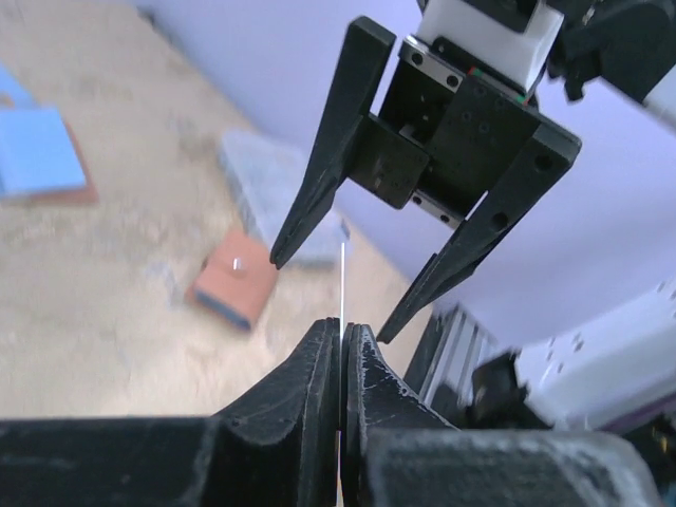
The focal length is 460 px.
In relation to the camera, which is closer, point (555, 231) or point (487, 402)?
point (487, 402)

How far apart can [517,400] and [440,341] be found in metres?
0.264

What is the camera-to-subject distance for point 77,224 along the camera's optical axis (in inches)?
17.24

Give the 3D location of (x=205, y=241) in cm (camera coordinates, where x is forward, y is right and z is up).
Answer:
(52.2, -14.8, 1.4)

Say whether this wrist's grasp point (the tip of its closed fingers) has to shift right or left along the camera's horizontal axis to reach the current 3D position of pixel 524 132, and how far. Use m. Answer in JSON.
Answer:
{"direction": "right", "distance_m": 0.083}

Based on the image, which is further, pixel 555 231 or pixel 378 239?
pixel 378 239

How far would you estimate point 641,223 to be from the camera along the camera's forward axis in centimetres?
61.2

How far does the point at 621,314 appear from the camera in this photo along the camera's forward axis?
396mm

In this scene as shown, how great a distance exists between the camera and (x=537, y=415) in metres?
0.433

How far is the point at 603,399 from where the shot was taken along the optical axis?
1.328ft

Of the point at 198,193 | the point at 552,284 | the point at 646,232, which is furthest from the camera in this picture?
the point at 552,284

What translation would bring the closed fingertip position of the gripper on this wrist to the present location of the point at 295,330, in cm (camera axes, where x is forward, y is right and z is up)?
(37.4, -5.0, -6.2)

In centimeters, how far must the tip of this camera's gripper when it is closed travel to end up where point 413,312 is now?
8.4

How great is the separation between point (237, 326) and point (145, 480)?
45.2cm

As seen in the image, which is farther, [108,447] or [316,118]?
[316,118]

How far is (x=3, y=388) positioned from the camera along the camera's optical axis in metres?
0.320

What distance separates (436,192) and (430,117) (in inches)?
1.75

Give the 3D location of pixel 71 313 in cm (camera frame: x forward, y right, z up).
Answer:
(38.1, -21.6, -4.8)

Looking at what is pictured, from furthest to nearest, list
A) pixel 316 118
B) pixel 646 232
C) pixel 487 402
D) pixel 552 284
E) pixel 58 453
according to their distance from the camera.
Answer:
pixel 316 118 > pixel 552 284 > pixel 646 232 > pixel 487 402 > pixel 58 453

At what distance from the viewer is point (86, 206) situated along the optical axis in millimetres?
455

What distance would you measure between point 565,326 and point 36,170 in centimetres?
73.1

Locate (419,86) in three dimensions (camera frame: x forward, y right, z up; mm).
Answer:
(225, 41, 83)

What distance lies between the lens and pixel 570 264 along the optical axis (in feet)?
2.220

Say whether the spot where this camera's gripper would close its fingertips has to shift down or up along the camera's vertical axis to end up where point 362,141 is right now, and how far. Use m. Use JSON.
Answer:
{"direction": "up", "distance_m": 0.087}

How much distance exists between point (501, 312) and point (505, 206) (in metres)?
0.597

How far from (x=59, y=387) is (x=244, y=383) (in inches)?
5.94

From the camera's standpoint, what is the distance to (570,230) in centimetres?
65.8
